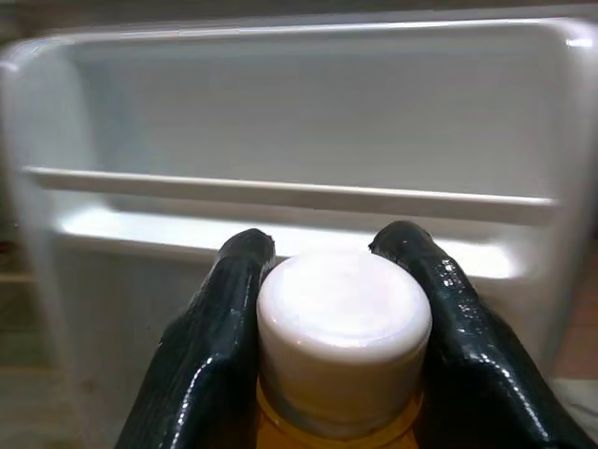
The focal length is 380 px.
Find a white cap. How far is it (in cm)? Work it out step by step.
Location: (346, 320)
Edges: (261, 345), (425, 345)
Size in the image = 425 - 261 = 164 px
True size ~ 2.6 cm
Depth = focal length * true size / size in the image = 380 * 2.6 / 164 = 6.0 cm
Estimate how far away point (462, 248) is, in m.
0.21
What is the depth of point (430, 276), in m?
0.07
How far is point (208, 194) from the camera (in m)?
0.25
